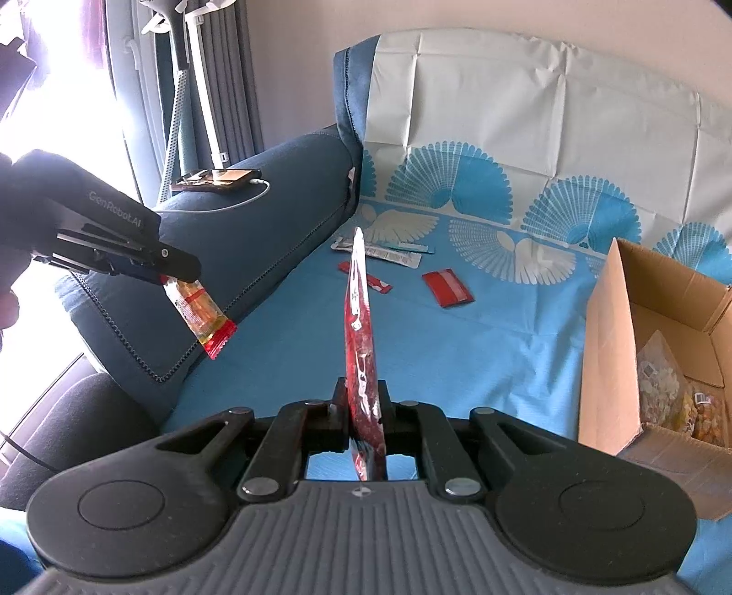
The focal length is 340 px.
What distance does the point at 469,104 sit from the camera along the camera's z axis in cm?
58.5

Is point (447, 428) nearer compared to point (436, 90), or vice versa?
point (447, 428)

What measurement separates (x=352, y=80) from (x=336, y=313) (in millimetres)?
540

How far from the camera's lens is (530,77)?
1.655ft

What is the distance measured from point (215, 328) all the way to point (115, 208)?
0.111m

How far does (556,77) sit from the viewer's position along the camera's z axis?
1.571ft

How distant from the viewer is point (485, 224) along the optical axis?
0.683m

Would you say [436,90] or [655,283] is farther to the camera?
[436,90]

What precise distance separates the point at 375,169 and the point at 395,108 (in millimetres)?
149

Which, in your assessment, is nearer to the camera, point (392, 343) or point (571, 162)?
point (392, 343)

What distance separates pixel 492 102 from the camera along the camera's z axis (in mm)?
563

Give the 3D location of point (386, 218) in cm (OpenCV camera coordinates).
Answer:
(5.2, -19.1, 73.1)

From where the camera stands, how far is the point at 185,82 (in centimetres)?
64.1

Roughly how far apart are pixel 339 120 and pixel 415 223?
31.0cm

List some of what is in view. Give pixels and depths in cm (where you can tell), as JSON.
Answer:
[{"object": "red packet", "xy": [359, 330]}, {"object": "yellow-and-red packet", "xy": [201, 316], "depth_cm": 21.0}, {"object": "cardboard box", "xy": [609, 348], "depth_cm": 33.1}]

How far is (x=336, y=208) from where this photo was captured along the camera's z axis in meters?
0.710

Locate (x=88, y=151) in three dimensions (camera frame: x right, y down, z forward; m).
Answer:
(-0.905, -0.511, 0.765)

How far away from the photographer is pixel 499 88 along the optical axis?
542 millimetres
